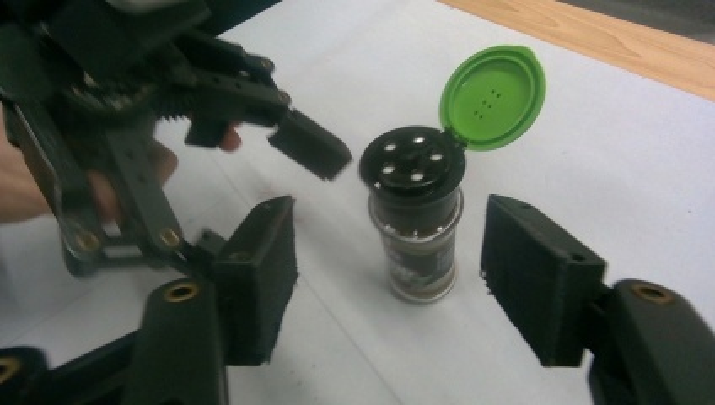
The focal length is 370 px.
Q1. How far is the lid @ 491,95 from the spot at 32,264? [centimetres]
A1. Around 35.1 centimetres

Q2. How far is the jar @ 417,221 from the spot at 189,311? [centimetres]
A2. Around 9.7 centimetres

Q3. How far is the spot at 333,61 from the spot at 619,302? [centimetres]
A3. Around 35.6 centimetres

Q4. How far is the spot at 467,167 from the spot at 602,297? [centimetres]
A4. Around 20.4 centimetres

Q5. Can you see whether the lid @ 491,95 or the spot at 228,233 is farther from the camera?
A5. The spot at 228,233

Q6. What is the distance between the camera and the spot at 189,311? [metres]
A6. Around 0.064 metres

